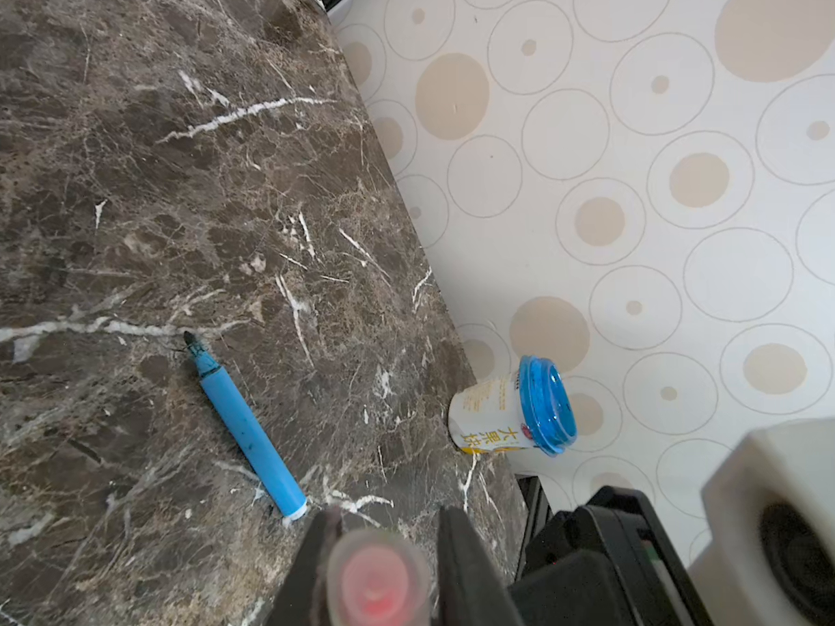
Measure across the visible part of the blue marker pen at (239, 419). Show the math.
Real size ≈ 12.1 cm
Edge pixels: (185, 333), (300, 516)
Size in the image = √((300 − 185)² + (516 − 333)²) = 216 px
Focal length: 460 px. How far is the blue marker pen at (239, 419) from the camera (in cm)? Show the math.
Depth = focal length × real size / size in the image = 460 × 12.1 / 216 = 25.8 cm
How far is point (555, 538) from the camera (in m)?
0.15
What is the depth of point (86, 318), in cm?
22.2
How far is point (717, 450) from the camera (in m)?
0.58
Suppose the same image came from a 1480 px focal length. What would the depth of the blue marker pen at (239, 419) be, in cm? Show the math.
Depth = focal length × real size / size in the image = 1480 × 12.1 / 216 = 82.9 cm
